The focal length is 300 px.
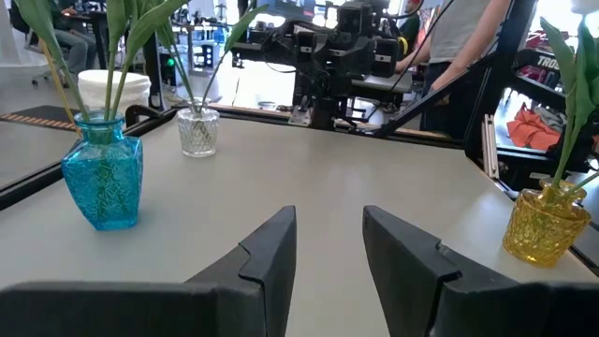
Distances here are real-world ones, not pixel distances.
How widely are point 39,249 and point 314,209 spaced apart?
31.1 cm

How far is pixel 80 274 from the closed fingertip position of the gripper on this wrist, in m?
0.29

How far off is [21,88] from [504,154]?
493.6cm

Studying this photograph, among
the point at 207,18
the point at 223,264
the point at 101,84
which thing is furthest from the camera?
the point at 207,18

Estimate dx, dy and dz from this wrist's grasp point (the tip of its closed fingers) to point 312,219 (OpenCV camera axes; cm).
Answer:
(0.3, 4.5, 29.7)

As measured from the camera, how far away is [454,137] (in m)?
0.80

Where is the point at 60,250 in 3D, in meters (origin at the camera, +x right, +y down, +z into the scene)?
(-0.246, 0.080, 0.305)

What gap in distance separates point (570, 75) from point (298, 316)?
348 mm

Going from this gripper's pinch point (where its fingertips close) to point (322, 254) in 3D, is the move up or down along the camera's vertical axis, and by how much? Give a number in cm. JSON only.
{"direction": "down", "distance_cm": 7.5}

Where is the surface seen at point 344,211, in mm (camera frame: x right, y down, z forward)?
(61, 56, 433)

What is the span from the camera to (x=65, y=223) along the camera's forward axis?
0.34 m

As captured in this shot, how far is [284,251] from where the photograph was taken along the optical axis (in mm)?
78

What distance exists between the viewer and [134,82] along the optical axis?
2.13m

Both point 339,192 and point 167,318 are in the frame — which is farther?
point 339,192

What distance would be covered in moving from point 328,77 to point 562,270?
1.694ft

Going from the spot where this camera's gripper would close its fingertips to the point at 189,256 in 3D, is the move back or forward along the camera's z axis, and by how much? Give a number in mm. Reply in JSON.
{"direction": "forward", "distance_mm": 210}

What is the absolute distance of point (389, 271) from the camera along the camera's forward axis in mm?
82

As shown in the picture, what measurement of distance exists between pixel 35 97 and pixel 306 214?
429.2 centimetres

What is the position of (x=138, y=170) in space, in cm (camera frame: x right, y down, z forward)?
(-17.9, -0.1, 32.9)

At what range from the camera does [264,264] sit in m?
0.06

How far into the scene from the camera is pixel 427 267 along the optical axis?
6.3 cm

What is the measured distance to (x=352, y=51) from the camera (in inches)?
19.87

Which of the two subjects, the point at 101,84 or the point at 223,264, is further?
the point at 101,84

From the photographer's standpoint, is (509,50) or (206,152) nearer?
(206,152)

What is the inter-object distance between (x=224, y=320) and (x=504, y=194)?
62.5cm

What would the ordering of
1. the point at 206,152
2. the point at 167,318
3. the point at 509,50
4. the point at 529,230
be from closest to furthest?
the point at 167,318 < the point at 529,230 < the point at 206,152 < the point at 509,50

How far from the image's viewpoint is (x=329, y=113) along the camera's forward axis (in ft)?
2.38
